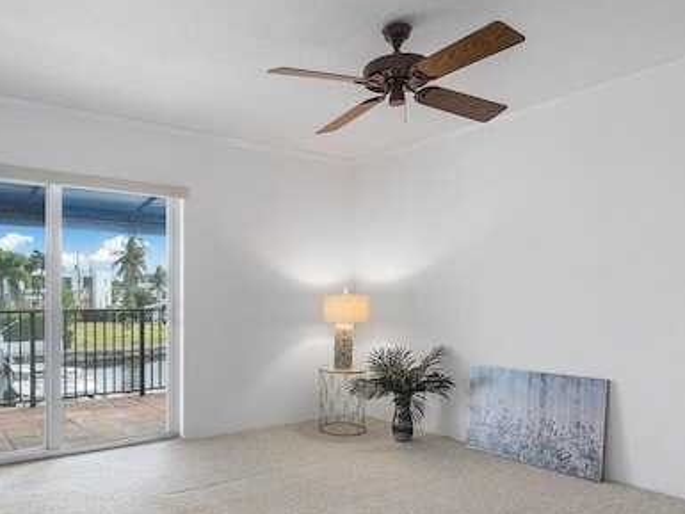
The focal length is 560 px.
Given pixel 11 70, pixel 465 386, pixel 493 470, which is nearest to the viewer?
pixel 11 70

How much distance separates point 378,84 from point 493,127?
76.4 inches

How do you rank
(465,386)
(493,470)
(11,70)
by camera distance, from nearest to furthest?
(11,70) < (493,470) < (465,386)

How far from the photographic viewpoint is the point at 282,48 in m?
3.07

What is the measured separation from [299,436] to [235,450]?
0.65 metres

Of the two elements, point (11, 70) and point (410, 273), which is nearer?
point (11, 70)

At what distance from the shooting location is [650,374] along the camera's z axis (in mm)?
3593

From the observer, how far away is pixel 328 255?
540 centimetres

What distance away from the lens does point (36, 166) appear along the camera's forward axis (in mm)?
3718

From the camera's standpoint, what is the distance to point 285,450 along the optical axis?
413 cm

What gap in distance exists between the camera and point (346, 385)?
17.4 feet

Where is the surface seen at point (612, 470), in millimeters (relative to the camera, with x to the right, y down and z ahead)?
(1657, 1334, 3711)

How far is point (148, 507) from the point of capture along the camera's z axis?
2932 mm

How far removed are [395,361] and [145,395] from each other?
2.25m

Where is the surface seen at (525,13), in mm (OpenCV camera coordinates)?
(840, -1140, 2817)

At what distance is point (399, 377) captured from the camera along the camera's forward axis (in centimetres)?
446

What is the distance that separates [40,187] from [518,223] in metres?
3.46

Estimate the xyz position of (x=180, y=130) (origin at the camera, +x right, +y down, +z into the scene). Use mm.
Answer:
(-1310, -1014, 4429)

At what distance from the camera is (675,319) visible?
3511 mm

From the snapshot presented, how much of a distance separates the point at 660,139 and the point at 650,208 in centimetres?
41

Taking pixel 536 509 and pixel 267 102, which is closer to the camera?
pixel 536 509

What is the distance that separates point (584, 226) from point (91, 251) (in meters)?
3.48
